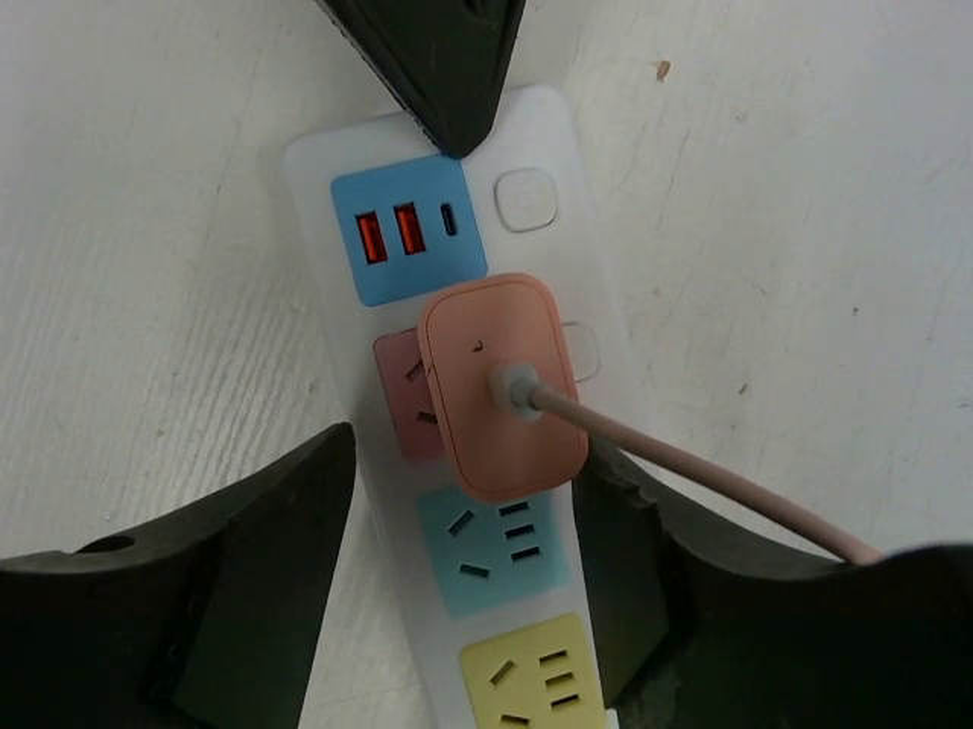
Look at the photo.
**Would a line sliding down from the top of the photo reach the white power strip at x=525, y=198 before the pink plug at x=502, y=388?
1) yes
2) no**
1)

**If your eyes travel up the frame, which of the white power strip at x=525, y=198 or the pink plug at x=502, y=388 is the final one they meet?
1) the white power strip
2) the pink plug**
1)

